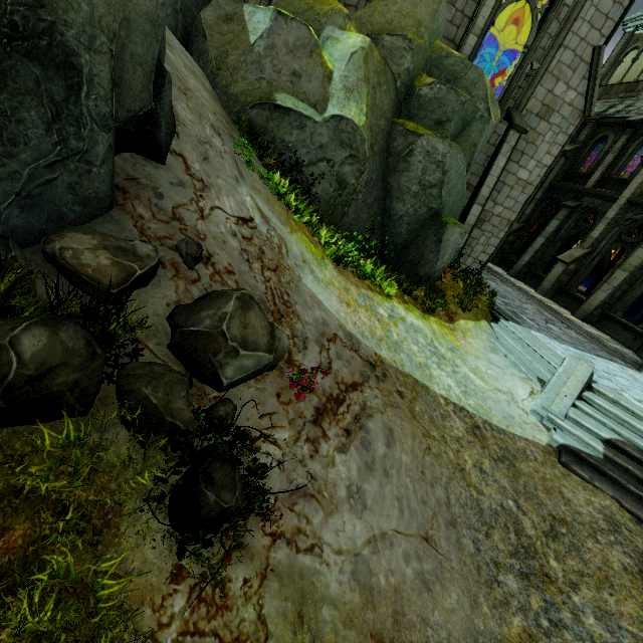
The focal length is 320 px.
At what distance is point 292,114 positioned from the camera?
295 inches

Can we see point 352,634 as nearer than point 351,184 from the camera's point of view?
Yes

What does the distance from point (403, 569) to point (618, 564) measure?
13.2 ft

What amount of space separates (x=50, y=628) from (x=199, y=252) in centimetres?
337

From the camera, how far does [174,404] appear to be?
2764mm

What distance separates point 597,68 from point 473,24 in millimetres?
5501

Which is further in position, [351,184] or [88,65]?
[351,184]

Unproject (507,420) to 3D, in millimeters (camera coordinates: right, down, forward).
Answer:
(4078, 2166, 7035)

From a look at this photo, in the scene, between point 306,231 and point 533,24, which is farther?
point 533,24

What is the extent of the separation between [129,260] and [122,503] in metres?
2.24

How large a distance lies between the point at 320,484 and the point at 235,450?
3.61 ft

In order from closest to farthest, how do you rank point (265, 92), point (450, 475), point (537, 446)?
point (450, 475) < point (537, 446) < point (265, 92)

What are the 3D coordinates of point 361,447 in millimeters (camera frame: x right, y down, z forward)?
(540, 1716, 4375)

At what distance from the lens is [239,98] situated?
23.1ft

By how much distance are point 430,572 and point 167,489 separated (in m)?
3.23

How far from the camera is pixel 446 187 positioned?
9.58m

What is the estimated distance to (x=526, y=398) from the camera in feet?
25.8

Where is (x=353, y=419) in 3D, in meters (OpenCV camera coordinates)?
(0.45, 1.40, 4.59)

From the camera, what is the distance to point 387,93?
28.3 feet

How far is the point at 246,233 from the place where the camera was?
499 cm

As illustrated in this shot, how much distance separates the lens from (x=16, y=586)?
1.97 m

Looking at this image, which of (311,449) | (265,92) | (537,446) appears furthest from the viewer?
(265,92)

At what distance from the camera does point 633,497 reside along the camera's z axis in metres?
6.21
